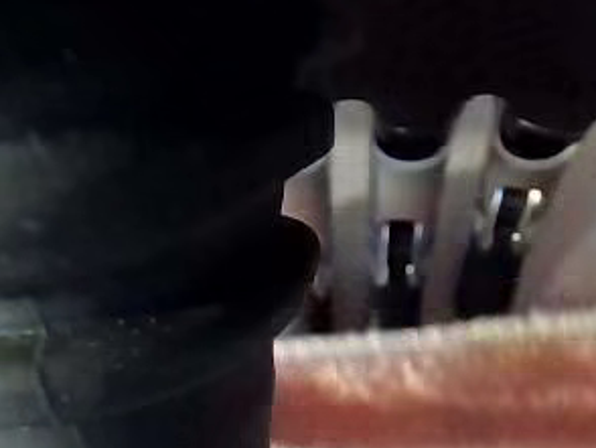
Operator: Say the depth of the surface at 86,268.
Robot: 54 millimetres
Operator: What's the spatial distance between the surface at 171,430 and the surface at 219,193?
Robot: 24 millimetres
Operator: how far is it the surface at 276,163 to the surface at 151,402
Robot: 26 millimetres
Operator: Say the depth of the surface at 171,430.
Robot: 59 millimetres
Operator: How far do you reckon the surface at 41,53 is from the surface at 86,268?
Robot: 17 millimetres
Operator: How far away does the surface at 41,53 sit from the point where this was shot?
Robot: 49 millimetres
